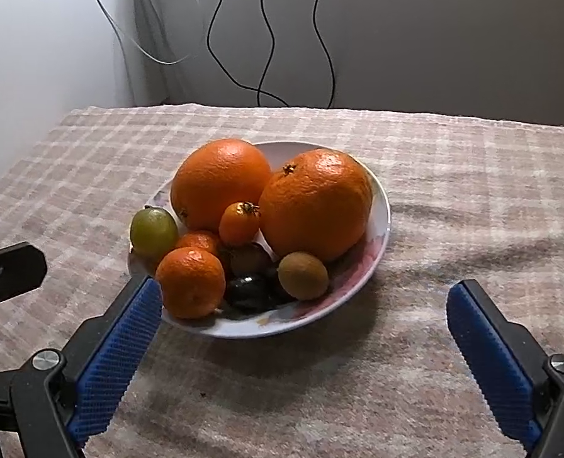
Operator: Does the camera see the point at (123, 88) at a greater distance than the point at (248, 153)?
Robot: yes
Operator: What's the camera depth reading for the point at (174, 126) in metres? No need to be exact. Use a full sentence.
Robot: Measured from the camera, the point at (174, 126) is 0.44 m away.
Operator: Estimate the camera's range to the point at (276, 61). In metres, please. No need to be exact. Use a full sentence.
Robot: The depth of the point at (276, 61) is 0.66 m.
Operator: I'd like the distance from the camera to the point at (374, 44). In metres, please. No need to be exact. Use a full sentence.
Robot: From the lens, the point at (374, 44) is about 0.60 m away.
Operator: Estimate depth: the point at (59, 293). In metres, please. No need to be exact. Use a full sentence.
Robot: In this image, the depth of the point at (59, 293) is roughly 0.28 m.
